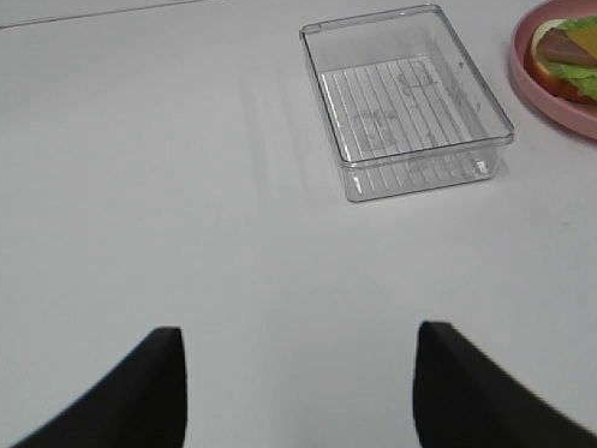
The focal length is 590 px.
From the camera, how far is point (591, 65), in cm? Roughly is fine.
Relative to the camera, point (591, 65) sits at a depth of 51 centimeters.
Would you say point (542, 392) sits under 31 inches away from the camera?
Yep.
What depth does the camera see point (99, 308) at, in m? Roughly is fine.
From where the picture was taken, point (99, 308) is about 0.42 meters away.
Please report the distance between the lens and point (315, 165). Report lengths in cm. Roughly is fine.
Measured from the camera, point (315, 165) is 50 centimeters away.
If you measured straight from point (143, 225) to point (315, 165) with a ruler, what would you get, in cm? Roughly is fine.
As the crow flies, point (143, 225) to point (315, 165) is 15 centimeters.
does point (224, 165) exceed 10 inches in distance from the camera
Yep.
